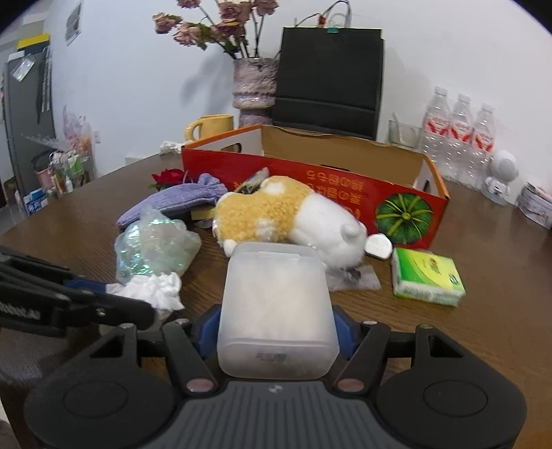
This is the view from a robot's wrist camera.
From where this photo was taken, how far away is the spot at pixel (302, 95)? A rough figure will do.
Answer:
approx. 538 millimetres
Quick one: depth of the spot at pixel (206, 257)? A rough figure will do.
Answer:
approx. 237 millimetres
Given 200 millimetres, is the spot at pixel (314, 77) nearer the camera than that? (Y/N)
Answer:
N
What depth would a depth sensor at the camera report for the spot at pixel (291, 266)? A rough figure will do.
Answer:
approx. 142 millimetres
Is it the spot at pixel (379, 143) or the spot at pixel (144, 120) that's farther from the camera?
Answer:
the spot at pixel (144, 120)
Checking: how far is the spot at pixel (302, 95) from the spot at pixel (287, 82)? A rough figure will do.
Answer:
approx. 54 millimetres
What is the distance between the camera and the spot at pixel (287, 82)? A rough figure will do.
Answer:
approx. 535 millimetres
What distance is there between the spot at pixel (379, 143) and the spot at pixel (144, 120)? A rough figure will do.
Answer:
approx. 1073 millimetres
